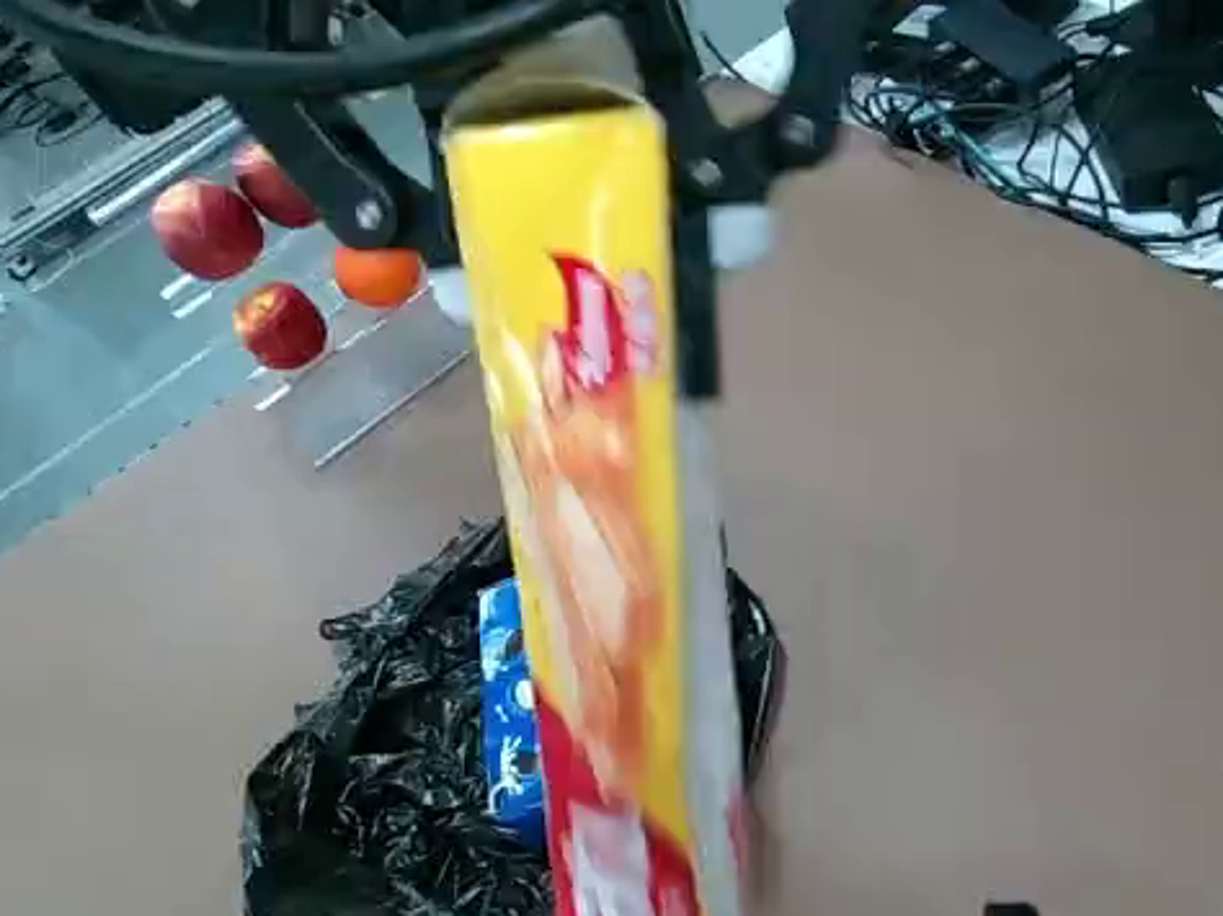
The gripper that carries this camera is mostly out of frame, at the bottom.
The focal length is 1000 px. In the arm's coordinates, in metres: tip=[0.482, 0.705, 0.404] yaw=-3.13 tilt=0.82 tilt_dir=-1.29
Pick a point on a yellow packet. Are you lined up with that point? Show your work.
Yellow packet: at (556, 158)
Going straight down, the gripper lands: below the picture
Offset right in the picture ≈ -0.007 m
Offset up in the picture ≈ 0.112 m
Picture right, in the arm's axes = (cos(yaw), sin(yaw)) = (cos(-3.13), sin(-3.13)) = (-1.000, -0.012)
Picture up, in the arm's axes = (-sin(yaw), cos(yaw)) = (0.012, -1.000)
Move = offset right × picture right + offset up × picture up = -0.007 × (-1.000, -0.012) + 0.112 × (0.012, -1.000) = (0.008, -0.112) m
Target = tip + move = (0.482, 0.705) + (0.008, -0.112) = (0.490, 0.593) m
Distance to move = √(0.008² + (-0.112)²) = 0.112 m
Lined up (within 0.02 m)? 0.112 ≥ 0.02, so no
